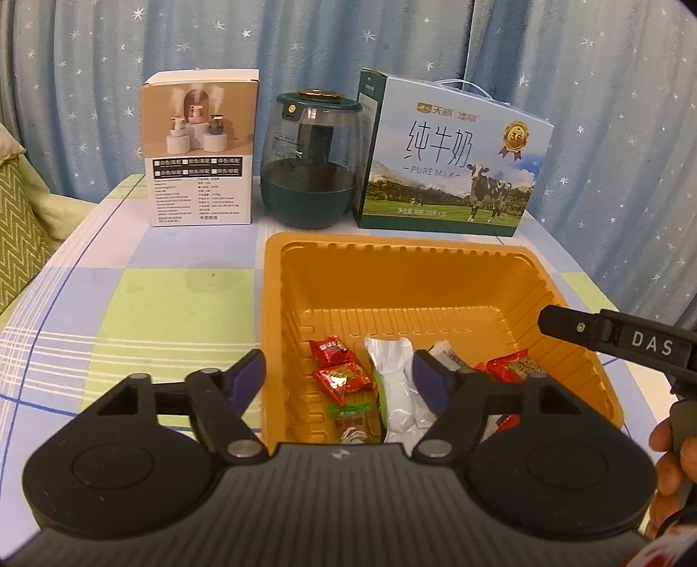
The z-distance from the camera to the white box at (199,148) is 326 mm.
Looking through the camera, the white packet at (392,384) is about 223 mm away.
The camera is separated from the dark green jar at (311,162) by 363 mm.
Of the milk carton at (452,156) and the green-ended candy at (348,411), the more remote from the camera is the milk carton.
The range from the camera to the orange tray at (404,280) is 296 mm.
